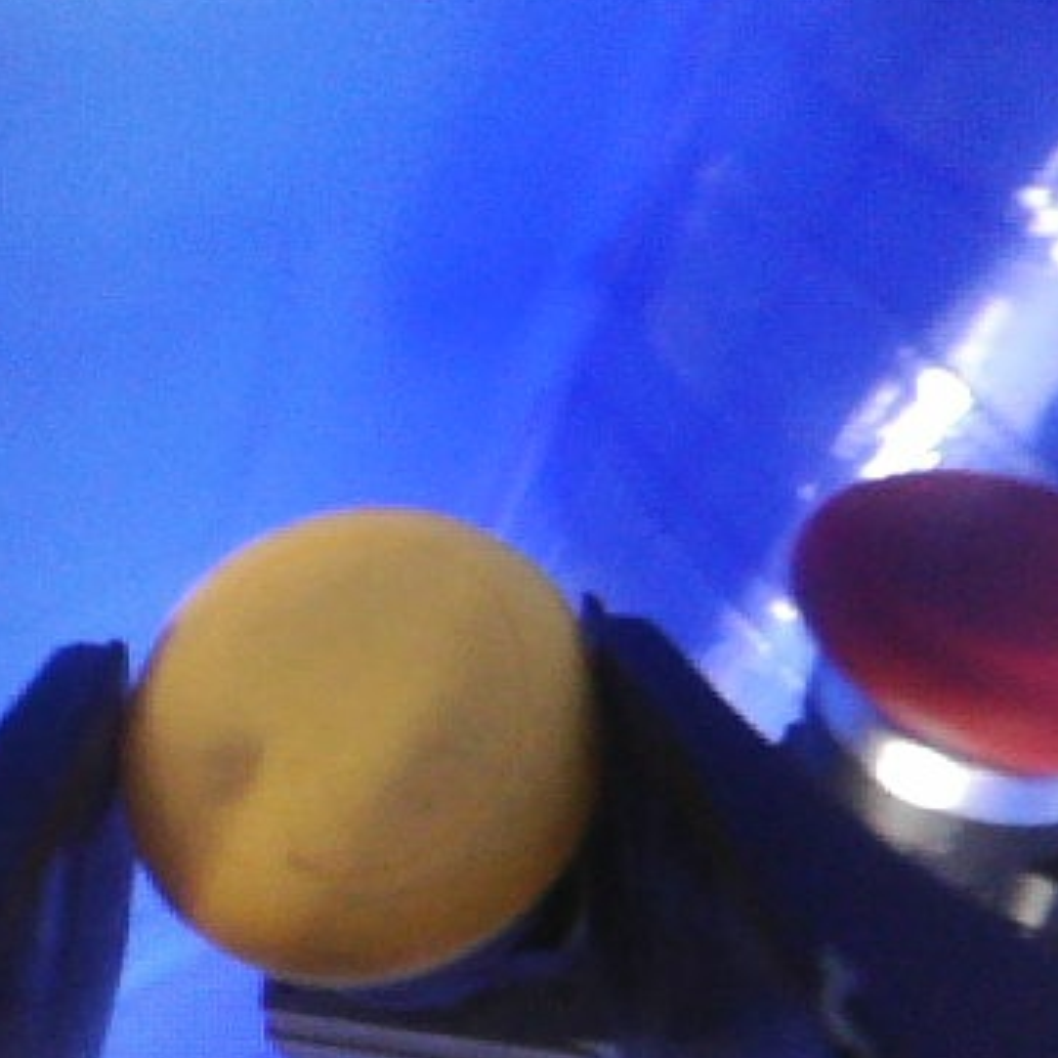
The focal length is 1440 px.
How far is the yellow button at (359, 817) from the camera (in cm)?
10.6
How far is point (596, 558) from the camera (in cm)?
22.7
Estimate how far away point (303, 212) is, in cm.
15.4
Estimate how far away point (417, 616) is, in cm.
10.9
